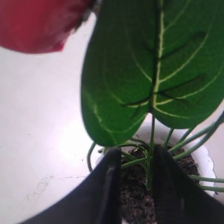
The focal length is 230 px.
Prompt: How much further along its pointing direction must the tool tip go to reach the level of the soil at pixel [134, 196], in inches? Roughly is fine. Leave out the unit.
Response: 4

